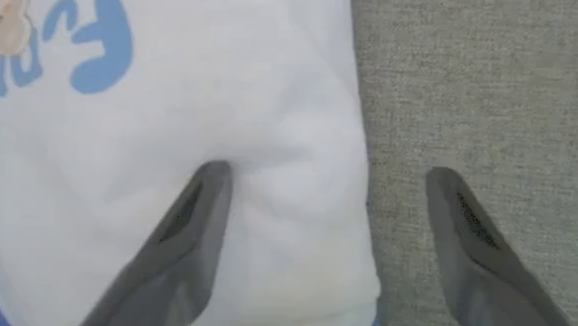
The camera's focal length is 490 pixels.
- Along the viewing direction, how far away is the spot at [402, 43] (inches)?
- 5.1 inches
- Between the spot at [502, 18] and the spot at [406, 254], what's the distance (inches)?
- 2.6 inches
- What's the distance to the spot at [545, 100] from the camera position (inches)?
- 4.7 inches
